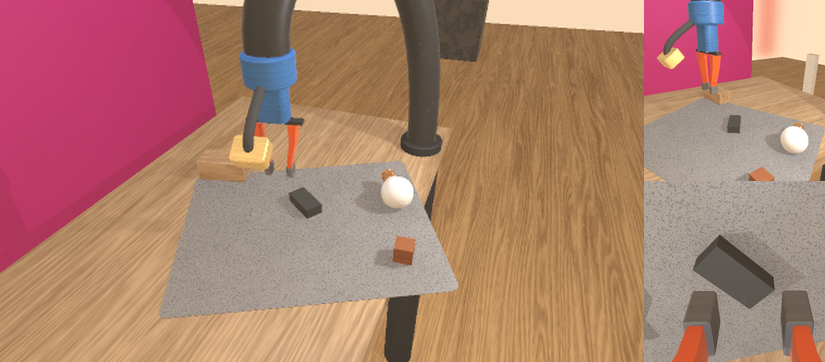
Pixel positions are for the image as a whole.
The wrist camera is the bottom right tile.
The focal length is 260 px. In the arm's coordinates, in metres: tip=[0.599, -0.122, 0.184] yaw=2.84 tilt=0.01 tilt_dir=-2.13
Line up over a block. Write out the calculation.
Block: at (734, 273)
Where the gripper would land: (753, 202)
Gap right in the image ≈ -0.017 m
Gap up in the image ≈ -0.054 m
Image right, in the arm's axes = (cos(yaw), sin(yaw)) = (cos(2.84), sin(2.84)) = (-0.955, 0.297)
Image up, in the arm's axes = (-sin(yaw), cos(yaw)) = (-0.297, -0.955)
Move = gap right × image right + gap up × image up = -0.017 × (-0.955, 0.297) + (-0.054) × (-0.297, -0.955) = (0.032, 0.047) m
Goal = tip + move = (0.599, -0.122) + (0.032, 0.047) = (0.631, -0.075) m
Length of the move = √(0.032² + 0.047²) = 0.057 m
Lined up already (within 0.02 m)? 0.057 ≥ 0.02, so no
